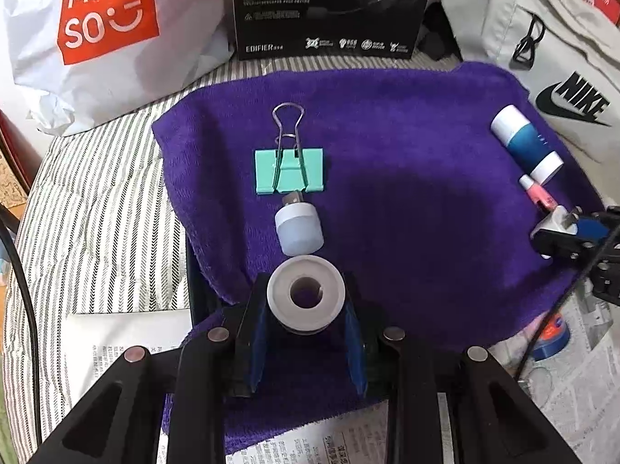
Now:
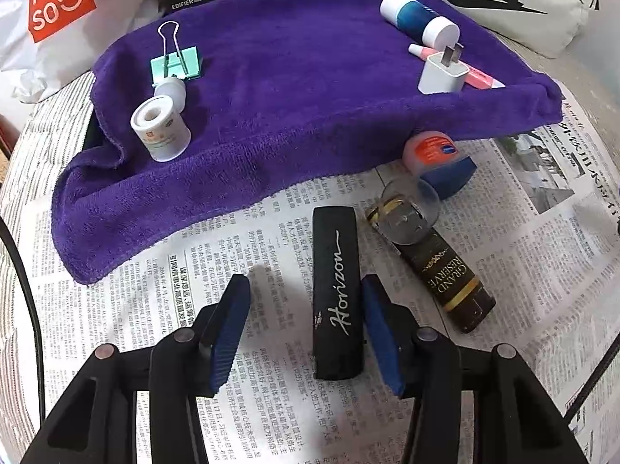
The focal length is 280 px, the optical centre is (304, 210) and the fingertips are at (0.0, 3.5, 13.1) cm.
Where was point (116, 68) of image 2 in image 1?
[201, 153]
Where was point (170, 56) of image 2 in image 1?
[284, 153]
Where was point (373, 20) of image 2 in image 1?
[480, 130]
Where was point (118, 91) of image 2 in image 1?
[212, 200]
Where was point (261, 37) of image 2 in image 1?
[378, 134]
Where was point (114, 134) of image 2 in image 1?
[222, 284]
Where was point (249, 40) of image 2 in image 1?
[366, 135]
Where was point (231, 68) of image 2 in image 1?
[357, 181]
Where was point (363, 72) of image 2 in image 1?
[489, 214]
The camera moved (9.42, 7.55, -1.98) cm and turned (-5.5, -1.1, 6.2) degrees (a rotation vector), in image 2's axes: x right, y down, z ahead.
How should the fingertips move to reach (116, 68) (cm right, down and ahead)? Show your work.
Same point in image 1: (201, 153)
Lens distortion: too large to triangulate
Depth ≈ 17.2 cm
Right of the camera ≈ -15.7 cm
Down from the camera ≈ -11.9 cm
Offset = (right, down, depth) - fingertips = (-15.7, -11.9, 17.2) - (0.0, 3.5, 13.1) = (-15.7, -15.4, 4.1) cm
Would the fingertips close on that exact spot? no
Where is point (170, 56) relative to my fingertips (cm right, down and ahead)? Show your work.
Same point in image 1: (284, 153)
Lens distortion: too large to triangulate
Depth ≈ 18.1 cm
Right of the camera ≈ -10.8 cm
Down from the camera ≈ -12.3 cm
Offset = (right, down, depth) - fingertips = (-10.8, -12.3, 18.1) - (0.0, 3.5, 13.1) = (-10.8, -15.8, 5.0) cm
Would the fingertips close on that exact spot? no
